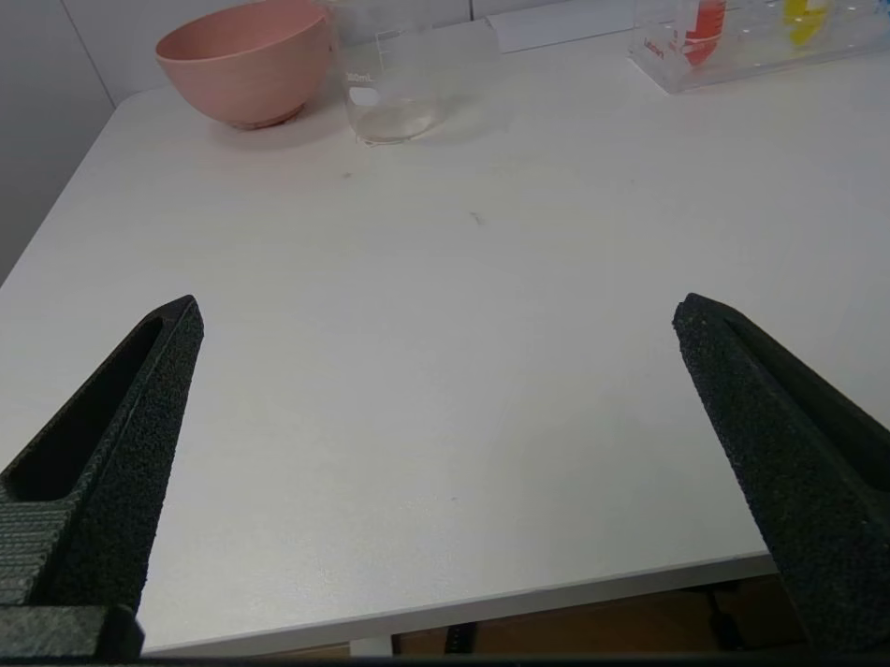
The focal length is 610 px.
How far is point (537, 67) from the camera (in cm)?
49.0
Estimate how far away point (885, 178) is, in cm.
32.5
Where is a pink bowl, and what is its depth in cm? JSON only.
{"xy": [244, 57], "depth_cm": 44.3}
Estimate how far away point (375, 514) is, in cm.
23.9
